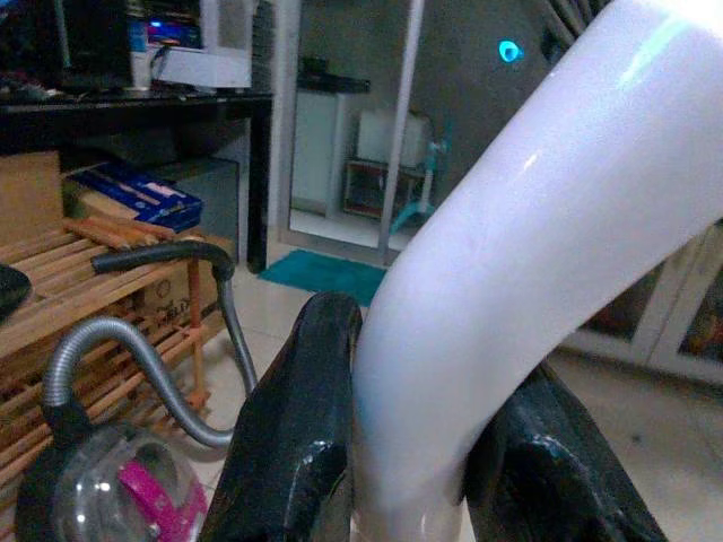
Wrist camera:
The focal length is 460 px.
Say how far the point at (357, 311) is from the point at (180, 313). Give it in cm.
Answer: 96.0 centimetres
what depth is the point at (357, 311) at
Give it in cm.
Answer: 8.2 centimetres
Estimate how far from the lens the point at (76, 283) is. Give it in cm.
Answer: 68.7 centimetres
Find which of the point at (172, 51) and the point at (461, 416) lies farther from the camera.
Answer: the point at (172, 51)
Identify the one closer to the camera: the point at (140, 372) or the point at (180, 313).
Answer: the point at (140, 372)
how far is it the point at (140, 372) to the point at (461, 416)
Give it in cm.
Answer: 84.2 centimetres
